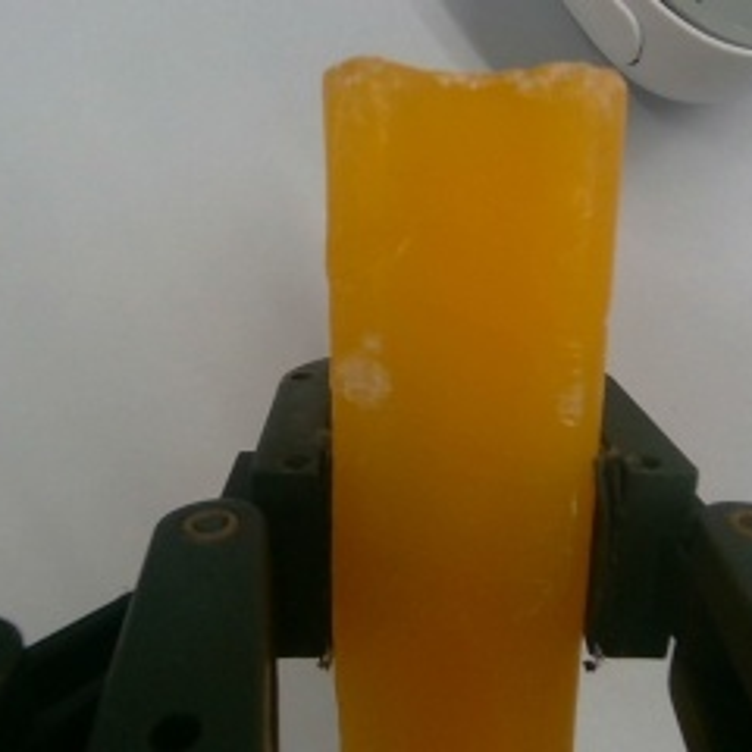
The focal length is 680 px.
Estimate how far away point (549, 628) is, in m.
0.081
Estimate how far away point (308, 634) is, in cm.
8.0
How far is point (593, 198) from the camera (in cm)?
7.0
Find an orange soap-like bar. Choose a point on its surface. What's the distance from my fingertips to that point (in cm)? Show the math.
Where the fingertips would meet: pixel (438, 415), depth ≈ 11.2 cm
Orange soap-like bar: pixel (474, 158), depth ≈ 6.9 cm
Forward = object depth - fingertip depth = 6.9 - 11.2 = -4.3 cm
Right of the fingertips ≈ 0.0 cm
Down from the fingertips ≈ -2.8 cm
Distance = √(forward² + right² + down²) = √((-4.3)² + 0.0² + (-2.8)²) = 5.1 cm
